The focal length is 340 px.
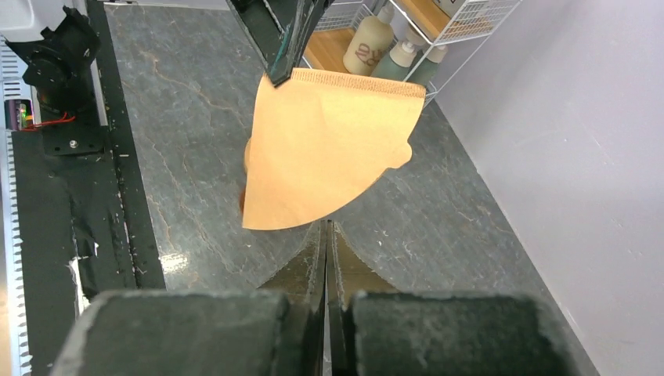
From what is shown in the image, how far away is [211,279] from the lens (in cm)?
48.0

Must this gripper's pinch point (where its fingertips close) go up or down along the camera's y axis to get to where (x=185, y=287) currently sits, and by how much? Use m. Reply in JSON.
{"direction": "down", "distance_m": 0.118}

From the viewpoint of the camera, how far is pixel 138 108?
0.56 metres

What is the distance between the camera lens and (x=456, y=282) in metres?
0.64

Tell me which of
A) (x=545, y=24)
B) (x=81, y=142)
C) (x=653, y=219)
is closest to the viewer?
(x=81, y=142)

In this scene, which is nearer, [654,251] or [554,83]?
[654,251]

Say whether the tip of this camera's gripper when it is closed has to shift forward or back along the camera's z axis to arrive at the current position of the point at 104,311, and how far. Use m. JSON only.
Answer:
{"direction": "back", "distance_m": 0.117}

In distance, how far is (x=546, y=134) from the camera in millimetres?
673

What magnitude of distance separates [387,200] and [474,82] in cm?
37.5

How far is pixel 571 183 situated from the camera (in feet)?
2.13

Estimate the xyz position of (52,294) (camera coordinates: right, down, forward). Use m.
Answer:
(-0.335, 0.127, 0.402)

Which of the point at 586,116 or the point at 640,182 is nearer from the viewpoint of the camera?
the point at 640,182

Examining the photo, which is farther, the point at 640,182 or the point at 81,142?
the point at 640,182

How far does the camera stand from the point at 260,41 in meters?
0.24

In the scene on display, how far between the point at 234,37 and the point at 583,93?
27.26 inches

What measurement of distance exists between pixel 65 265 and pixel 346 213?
1.364 feet

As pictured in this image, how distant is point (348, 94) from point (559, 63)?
0.62 meters

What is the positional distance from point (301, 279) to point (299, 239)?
0.48m

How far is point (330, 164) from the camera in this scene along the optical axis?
211 mm

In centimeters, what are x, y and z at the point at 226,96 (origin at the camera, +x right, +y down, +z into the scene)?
(-19.8, -17.5, 64.0)

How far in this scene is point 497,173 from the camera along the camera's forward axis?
0.78 meters

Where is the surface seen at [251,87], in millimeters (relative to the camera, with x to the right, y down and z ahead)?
(-158, -203, 674)

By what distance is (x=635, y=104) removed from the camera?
1.804 ft

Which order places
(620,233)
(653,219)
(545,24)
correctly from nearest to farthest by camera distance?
1. (653,219)
2. (620,233)
3. (545,24)

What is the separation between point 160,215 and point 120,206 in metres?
0.05

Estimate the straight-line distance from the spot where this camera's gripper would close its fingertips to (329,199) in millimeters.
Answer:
63

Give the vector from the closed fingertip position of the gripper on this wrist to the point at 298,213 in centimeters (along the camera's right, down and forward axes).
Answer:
(-1.8, -0.2, 6.5)
